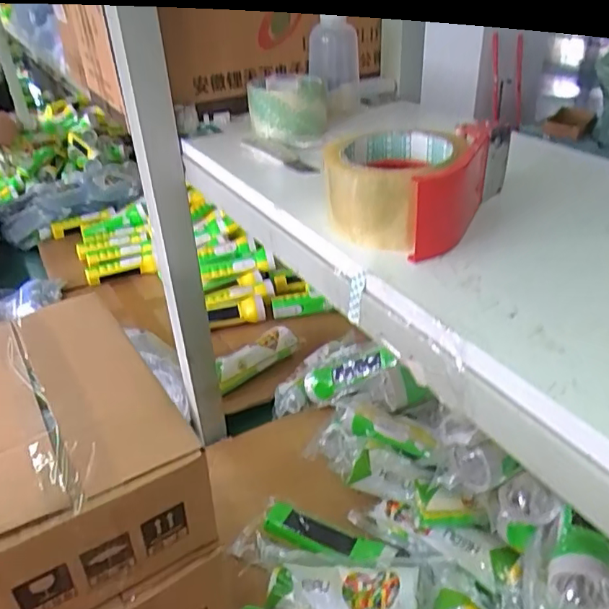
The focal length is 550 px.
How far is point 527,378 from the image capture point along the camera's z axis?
268mm

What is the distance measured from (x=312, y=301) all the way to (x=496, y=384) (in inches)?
33.03

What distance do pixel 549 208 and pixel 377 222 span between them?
0.152m

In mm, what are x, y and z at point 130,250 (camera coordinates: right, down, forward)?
(-457, -141, 1436)

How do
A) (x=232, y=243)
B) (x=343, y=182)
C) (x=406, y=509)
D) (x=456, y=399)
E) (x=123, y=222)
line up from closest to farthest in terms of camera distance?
(x=456, y=399)
(x=343, y=182)
(x=406, y=509)
(x=232, y=243)
(x=123, y=222)

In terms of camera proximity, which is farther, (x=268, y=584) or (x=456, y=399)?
(x=268, y=584)

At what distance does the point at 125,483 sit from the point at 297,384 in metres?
0.538

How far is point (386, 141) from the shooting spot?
417mm

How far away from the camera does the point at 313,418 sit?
86.2cm

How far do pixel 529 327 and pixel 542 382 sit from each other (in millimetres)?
45

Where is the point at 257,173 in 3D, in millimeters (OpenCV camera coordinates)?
(-48, -133, 558)

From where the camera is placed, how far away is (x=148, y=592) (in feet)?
1.447

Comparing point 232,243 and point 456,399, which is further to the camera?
point 232,243

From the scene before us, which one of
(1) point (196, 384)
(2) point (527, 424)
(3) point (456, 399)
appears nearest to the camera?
(2) point (527, 424)

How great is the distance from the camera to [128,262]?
4.511 feet

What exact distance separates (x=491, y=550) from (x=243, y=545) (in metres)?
0.307

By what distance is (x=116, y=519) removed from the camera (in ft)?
1.279

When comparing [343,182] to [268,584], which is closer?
[343,182]

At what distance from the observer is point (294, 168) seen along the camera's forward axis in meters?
0.525

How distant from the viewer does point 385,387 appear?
2.198 ft

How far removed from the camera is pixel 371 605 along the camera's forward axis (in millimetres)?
567

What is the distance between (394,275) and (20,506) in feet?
0.950

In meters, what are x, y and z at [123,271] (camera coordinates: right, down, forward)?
(-0.443, -0.080, 1.342)
